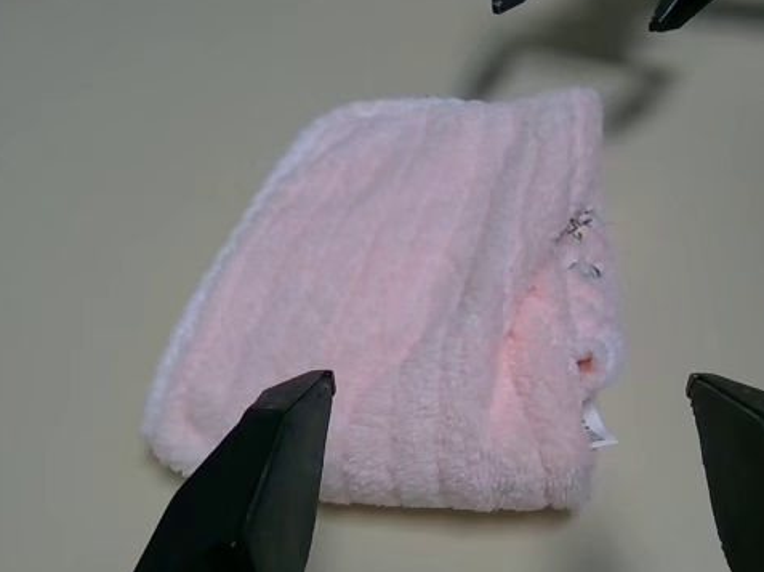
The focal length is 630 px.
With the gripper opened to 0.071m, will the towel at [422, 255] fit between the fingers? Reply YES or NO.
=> NO
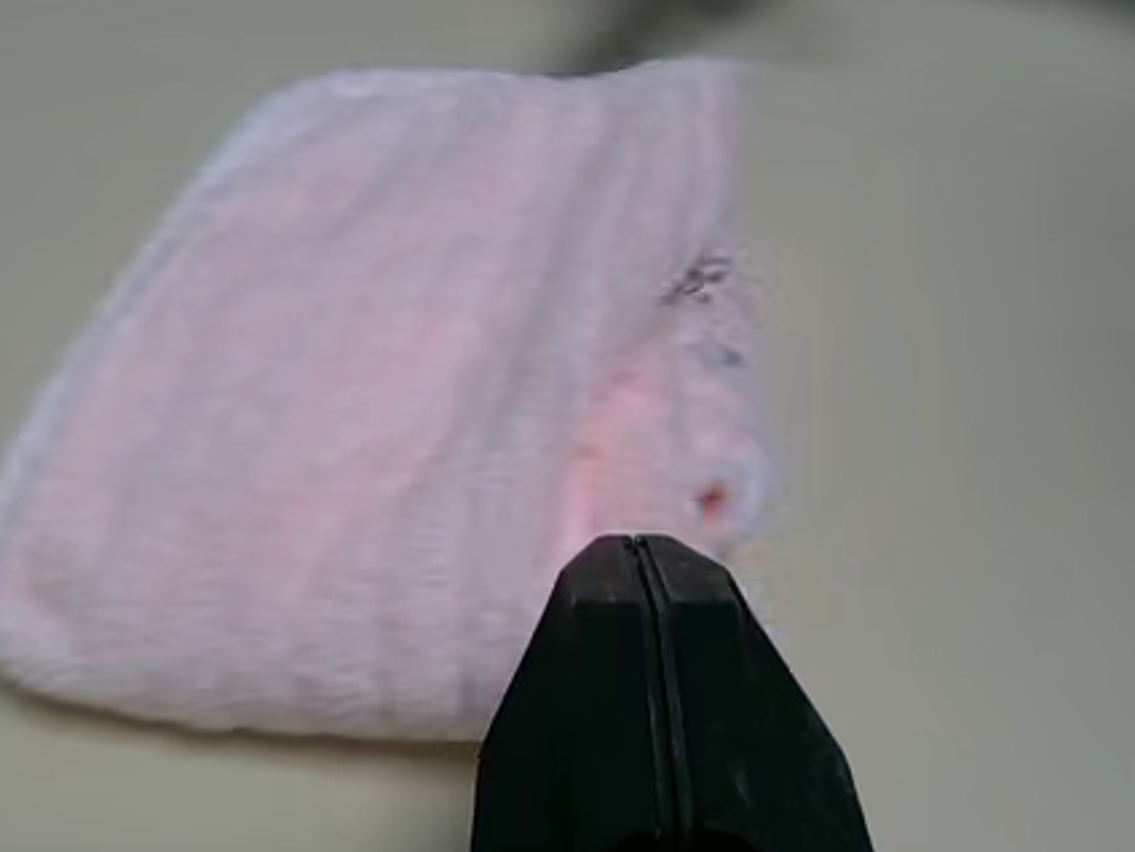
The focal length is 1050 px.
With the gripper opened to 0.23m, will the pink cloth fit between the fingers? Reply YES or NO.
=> YES
